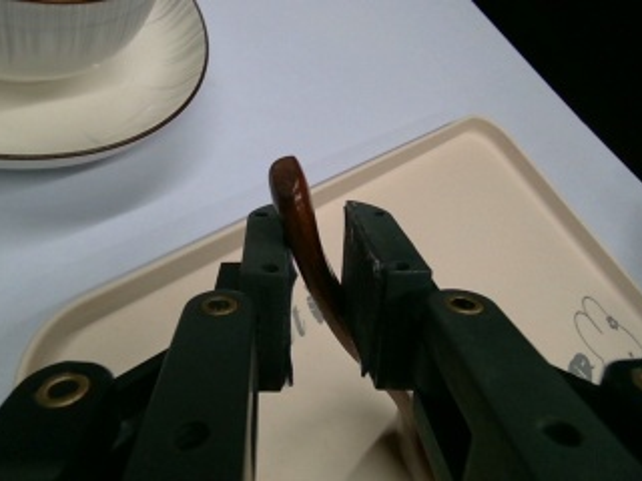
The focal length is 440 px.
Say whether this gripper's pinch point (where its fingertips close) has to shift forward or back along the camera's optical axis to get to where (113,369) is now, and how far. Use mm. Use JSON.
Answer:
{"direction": "forward", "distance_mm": 35}

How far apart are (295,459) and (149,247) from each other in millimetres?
105

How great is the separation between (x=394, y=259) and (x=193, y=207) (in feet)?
0.455

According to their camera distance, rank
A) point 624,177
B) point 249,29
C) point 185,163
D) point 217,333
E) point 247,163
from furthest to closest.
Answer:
point 624,177 → point 249,29 → point 247,163 → point 185,163 → point 217,333

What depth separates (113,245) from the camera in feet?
0.567

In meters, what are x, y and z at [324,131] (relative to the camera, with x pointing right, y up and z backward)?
(0.001, 0.069, -0.275)

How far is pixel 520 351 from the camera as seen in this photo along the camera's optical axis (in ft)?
0.220

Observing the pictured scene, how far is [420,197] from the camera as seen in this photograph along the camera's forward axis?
11.38 inches

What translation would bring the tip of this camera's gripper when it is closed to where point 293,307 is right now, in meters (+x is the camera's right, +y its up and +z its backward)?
(-0.014, -0.025, -0.088)

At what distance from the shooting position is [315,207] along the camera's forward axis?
0.774 ft

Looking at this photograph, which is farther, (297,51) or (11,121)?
(297,51)

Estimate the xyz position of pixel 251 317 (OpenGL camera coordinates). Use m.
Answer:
(-0.012, -0.013, -0.072)

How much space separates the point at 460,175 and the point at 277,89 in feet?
0.485

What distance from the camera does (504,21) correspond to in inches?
21.53

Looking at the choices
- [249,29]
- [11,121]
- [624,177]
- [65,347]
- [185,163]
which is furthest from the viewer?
[624,177]

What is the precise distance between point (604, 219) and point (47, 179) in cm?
45.0

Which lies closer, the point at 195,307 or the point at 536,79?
the point at 195,307

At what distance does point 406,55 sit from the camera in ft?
1.245

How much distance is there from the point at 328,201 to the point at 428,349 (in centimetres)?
16.8

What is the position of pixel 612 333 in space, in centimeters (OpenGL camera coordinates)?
(21.0, -6.7, -33.0)

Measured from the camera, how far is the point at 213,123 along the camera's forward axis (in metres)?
0.231

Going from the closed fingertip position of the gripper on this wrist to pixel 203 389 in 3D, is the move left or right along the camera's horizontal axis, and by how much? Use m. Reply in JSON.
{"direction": "left", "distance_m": 0.017}

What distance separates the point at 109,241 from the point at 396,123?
222 millimetres

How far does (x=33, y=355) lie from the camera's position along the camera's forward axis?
12.9 centimetres

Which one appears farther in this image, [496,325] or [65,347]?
[65,347]

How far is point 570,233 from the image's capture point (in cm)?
36.2

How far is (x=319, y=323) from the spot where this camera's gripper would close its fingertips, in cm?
9.6
